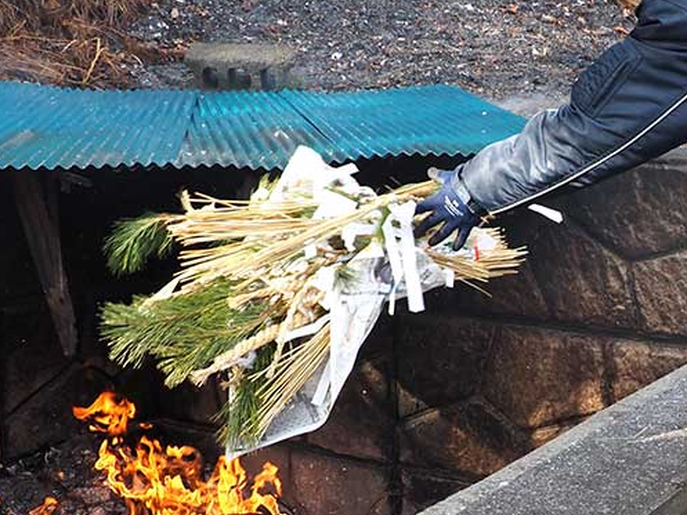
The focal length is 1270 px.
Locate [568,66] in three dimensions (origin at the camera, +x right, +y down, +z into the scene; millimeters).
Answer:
(1139, -964, 6361)

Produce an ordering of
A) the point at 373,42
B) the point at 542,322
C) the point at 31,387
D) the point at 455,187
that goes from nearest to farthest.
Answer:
the point at 455,187
the point at 542,322
the point at 31,387
the point at 373,42

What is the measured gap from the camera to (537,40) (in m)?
6.95

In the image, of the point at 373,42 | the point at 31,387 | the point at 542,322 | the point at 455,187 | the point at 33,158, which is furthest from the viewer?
the point at 373,42

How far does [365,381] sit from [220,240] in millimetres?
1544

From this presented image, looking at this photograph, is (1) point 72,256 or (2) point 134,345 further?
(1) point 72,256

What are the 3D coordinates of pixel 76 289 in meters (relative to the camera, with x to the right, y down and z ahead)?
(-1.03, 0.13, 5.08)

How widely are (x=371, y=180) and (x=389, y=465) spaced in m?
1.09

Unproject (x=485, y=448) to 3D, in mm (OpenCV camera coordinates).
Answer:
(505, 676, 4455)

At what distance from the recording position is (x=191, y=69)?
5394 mm

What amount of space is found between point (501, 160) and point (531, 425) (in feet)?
5.78

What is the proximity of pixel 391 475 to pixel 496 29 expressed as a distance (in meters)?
3.18

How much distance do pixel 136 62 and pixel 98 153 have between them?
2620 millimetres

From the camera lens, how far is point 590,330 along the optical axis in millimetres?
4168

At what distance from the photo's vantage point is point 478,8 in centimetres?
737

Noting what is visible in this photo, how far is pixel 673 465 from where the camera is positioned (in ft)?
10.9

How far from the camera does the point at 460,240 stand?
9.93 ft

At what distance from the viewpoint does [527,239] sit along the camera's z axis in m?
4.14

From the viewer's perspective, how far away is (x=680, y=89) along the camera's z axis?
102 inches

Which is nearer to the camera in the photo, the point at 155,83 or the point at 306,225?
the point at 306,225

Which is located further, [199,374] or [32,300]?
[32,300]

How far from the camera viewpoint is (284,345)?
3.15 metres

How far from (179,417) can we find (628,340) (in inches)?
78.2
